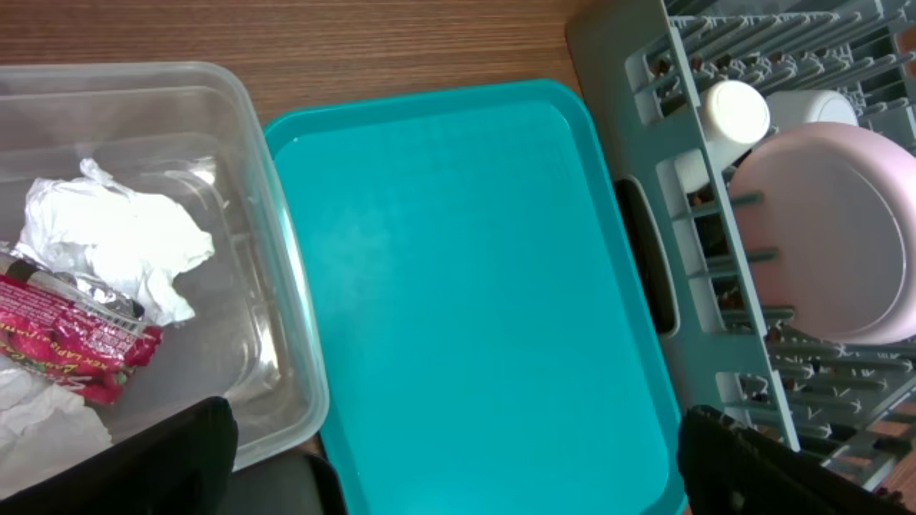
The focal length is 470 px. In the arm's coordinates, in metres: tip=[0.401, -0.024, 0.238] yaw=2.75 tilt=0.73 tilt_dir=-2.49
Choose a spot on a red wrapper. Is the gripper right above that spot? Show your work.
Red wrapper: pixel (72, 336)
Going straight down, the gripper lands at: (335, 371)
Offset right in the picture ≈ -0.120 m
Offset up in the picture ≈ 0.015 m
Picture right, in the arm's axes = (cos(yaw), sin(yaw)) = (cos(2.75), sin(2.75)) = (-0.924, 0.382)
Picture up, in the arm's axes = (-sin(yaw), cos(yaw)) = (-0.382, -0.924)
Move = offset right * picture right + offset up * picture up = -0.120 * (-0.924, 0.382) + 0.015 * (-0.382, -0.924) = (0.105, -0.060) m
Target = tip + move = (0.401, -0.024) + (0.105, -0.060) = (0.506, -0.084) m
Distance to move = sqrt(0.105^2 + (-0.060)^2) = 0.121 m
Lined up (within 0.02 m)? 0.121 >= 0.02, so no
